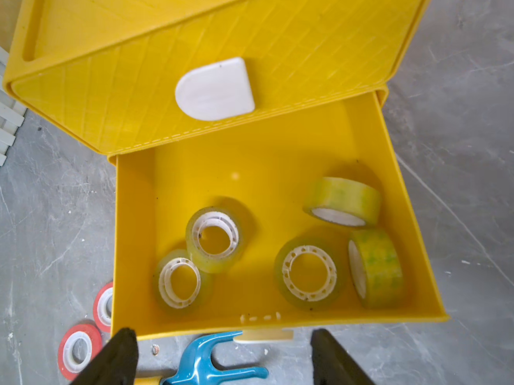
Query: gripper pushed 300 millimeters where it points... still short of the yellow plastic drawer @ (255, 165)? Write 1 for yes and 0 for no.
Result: 0
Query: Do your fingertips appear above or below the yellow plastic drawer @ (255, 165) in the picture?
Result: below
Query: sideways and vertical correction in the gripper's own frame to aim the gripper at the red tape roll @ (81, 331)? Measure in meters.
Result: 0.162 to the left and 0.184 down
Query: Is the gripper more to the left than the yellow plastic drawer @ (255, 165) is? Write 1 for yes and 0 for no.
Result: 1
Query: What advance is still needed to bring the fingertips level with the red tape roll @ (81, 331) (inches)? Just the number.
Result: 5.6
